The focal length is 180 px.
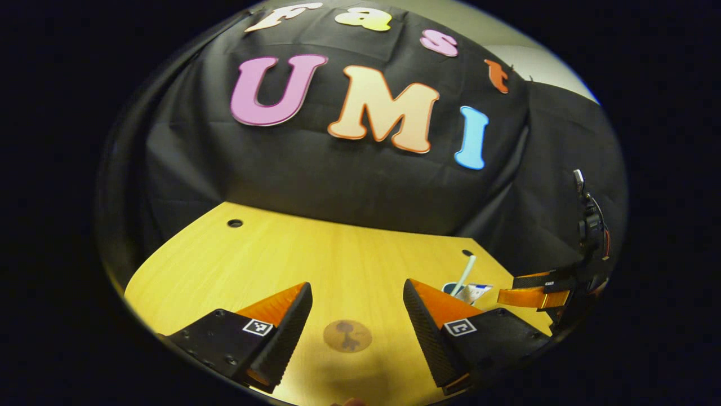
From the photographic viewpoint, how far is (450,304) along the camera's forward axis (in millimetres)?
93

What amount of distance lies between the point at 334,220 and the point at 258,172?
12.48 inches

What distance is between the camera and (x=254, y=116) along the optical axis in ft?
1.356

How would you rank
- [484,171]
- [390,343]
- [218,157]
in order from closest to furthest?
[390,343]
[218,157]
[484,171]

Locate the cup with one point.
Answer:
(453,289)

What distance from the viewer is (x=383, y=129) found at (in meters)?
0.505

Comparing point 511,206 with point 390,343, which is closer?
point 390,343

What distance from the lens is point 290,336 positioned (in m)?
0.074

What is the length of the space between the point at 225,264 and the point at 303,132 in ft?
1.482

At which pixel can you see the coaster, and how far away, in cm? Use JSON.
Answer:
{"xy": [347, 336], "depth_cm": 22.8}

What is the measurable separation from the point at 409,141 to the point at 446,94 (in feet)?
0.894

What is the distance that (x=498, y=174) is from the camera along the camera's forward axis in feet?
2.004

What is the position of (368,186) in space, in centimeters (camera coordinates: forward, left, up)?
(57.9, -2.5, 7.9)

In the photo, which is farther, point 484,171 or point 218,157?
point 484,171

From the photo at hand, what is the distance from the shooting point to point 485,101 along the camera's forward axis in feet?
1.582

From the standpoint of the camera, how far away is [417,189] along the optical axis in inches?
23.79

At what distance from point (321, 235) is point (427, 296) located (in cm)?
45.6

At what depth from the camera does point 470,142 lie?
1.781 ft

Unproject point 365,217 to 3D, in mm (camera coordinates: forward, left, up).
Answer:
(627, -15, -38)
